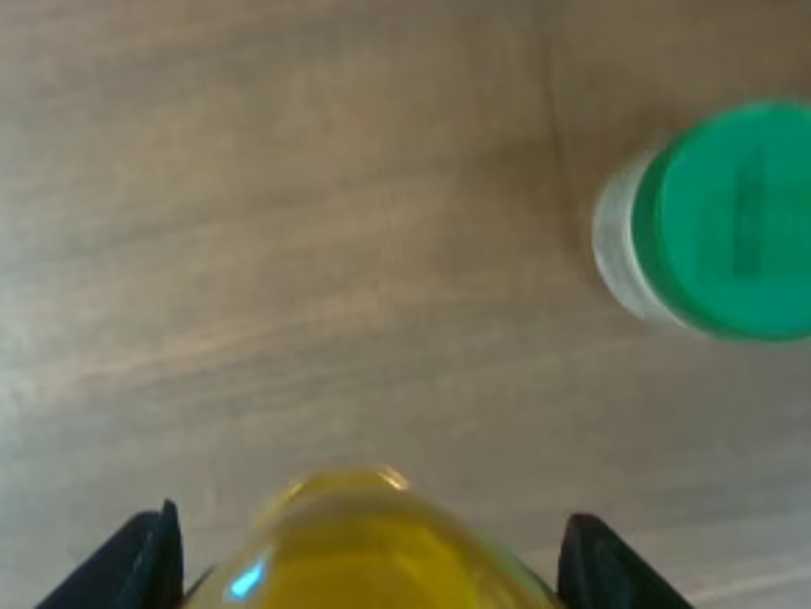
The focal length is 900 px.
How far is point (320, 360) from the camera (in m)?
0.328
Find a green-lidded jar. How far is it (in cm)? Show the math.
Location: (745, 218)
Edges: (692, 129), (807, 335)
Apparent span = sqrt((807 - 692)**2 + (335 - 129)**2) = 236 px
Real span ~ 6.3 cm
Distance from the camera = focal length * real span / apparent span = 900 * 6.3 / 236 = 24.0 cm
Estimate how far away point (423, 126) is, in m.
0.332
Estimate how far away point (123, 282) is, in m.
0.332
